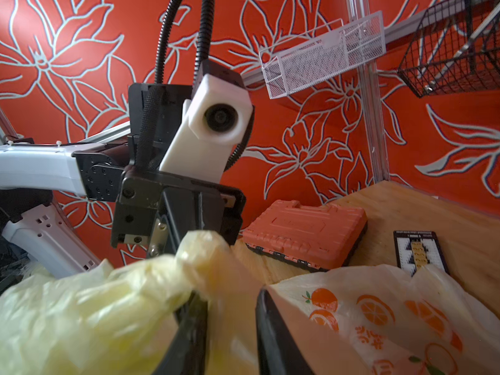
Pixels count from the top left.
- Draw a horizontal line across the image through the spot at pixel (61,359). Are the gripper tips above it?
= yes
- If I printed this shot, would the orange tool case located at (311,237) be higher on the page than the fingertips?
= yes
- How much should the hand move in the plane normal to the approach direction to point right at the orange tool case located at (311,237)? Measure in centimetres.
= right 17; down 23
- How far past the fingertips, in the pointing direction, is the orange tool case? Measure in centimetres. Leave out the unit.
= 31
